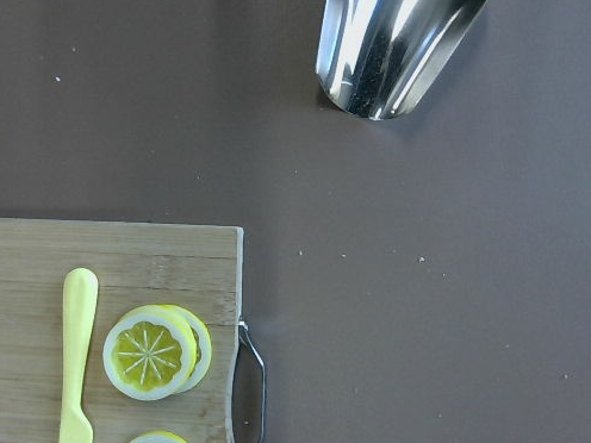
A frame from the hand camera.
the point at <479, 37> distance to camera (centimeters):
36.1
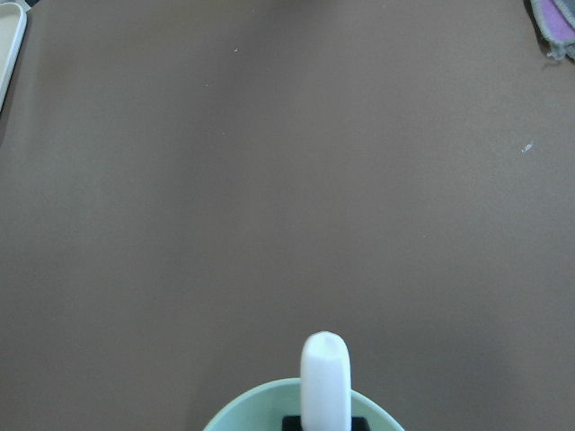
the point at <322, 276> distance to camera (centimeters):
29.2
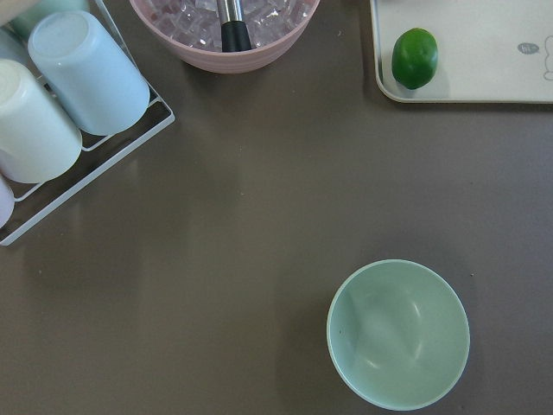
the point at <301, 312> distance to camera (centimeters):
42.4
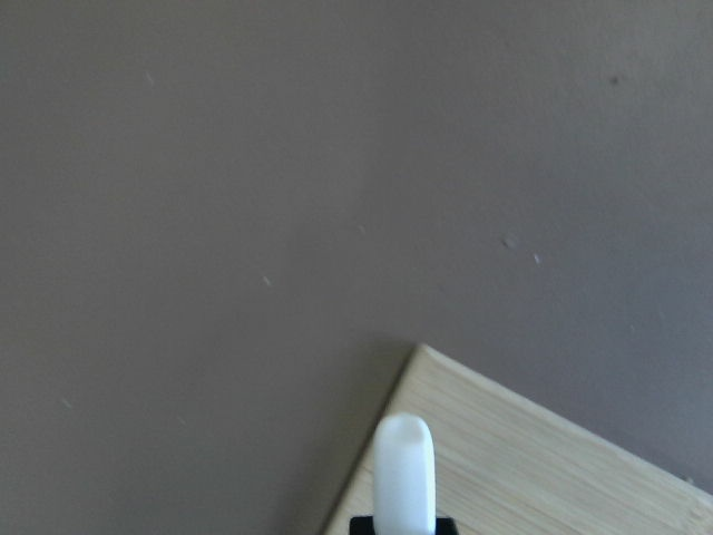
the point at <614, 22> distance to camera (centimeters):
25.4
